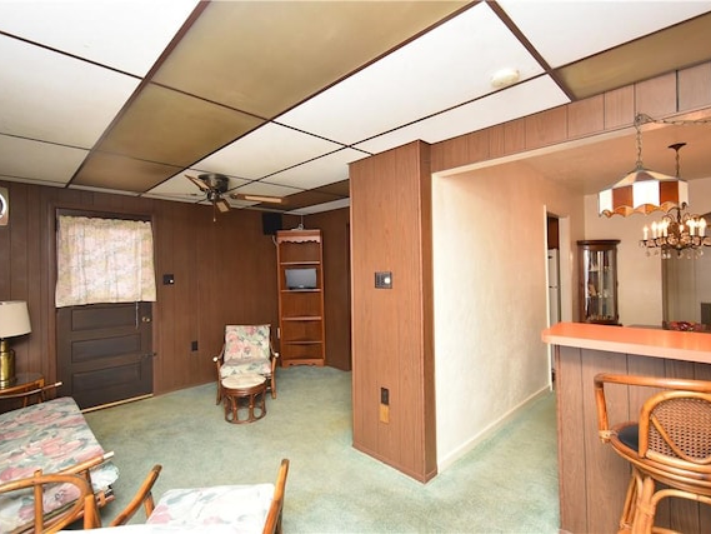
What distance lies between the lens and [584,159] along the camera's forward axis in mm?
3493

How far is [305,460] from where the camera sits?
265cm

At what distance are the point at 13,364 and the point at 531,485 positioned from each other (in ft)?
14.0

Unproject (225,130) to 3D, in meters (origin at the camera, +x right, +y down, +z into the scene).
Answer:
(-0.81, -0.84, 2.14)

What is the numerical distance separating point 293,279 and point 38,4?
14.1ft

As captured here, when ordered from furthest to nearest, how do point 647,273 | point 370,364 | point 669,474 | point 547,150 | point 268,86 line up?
point 647,273, point 370,364, point 547,150, point 268,86, point 669,474

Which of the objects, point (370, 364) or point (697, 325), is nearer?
point (370, 364)

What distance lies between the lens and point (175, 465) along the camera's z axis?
257 centimetres

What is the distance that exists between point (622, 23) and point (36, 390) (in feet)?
14.1

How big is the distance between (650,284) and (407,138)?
4.55 meters

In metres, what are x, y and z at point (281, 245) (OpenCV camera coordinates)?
(-1.14, -0.32, 5.35)

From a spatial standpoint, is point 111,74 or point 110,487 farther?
point 110,487

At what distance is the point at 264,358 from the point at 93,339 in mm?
1840

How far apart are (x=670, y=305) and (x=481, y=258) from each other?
3.60m

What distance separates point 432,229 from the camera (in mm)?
2523

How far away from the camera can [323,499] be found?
219 cm

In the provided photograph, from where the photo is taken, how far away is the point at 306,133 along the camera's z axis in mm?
2227

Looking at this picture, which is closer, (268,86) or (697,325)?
(268,86)

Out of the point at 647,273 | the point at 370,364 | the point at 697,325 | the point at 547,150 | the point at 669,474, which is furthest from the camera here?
the point at 647,273

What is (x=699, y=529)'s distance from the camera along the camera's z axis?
1613 millimetres

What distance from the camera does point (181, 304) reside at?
4331mm

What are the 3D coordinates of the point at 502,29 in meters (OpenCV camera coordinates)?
(0.53, -0.85, 1.28)

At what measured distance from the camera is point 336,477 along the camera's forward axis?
96.1 inches
